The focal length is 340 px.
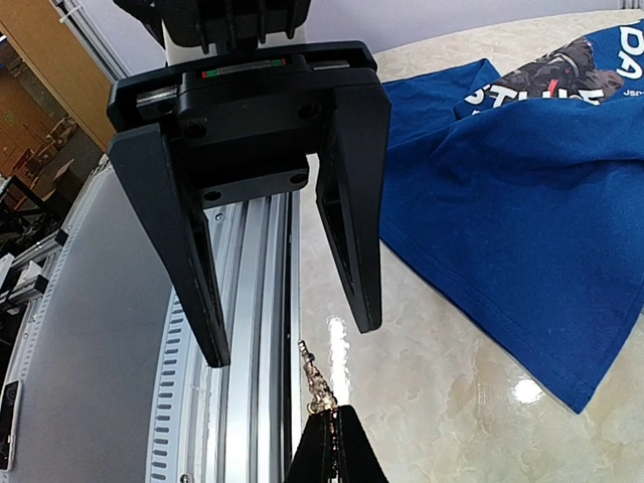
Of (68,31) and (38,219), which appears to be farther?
(38,219)

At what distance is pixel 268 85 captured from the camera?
10.0 centimetres

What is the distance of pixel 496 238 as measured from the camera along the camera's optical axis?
236 mm

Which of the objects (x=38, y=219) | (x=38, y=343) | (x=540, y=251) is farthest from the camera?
(x=38, y=219)

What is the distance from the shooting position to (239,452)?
0.215m

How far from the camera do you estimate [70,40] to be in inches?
33.89

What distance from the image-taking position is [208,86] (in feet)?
0.323

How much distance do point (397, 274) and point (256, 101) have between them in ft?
0.626

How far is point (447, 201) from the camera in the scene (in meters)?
0.275

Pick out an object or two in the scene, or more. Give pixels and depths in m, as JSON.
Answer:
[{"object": "small gold metal brooch", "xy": [314, 382], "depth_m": 0.097}]

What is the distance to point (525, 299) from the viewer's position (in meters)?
0.201

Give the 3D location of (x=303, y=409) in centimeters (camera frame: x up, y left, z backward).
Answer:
(-11.8, 1.5, -22.3)

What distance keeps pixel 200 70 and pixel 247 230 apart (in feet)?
0.833

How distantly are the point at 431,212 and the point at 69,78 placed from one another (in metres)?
1.433

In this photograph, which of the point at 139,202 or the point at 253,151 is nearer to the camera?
the point at 139,202

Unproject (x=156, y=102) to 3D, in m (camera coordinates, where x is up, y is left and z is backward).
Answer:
(0.049, 0.058, -0.102)

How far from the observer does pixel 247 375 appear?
252 millimetres

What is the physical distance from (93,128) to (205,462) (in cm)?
146.9
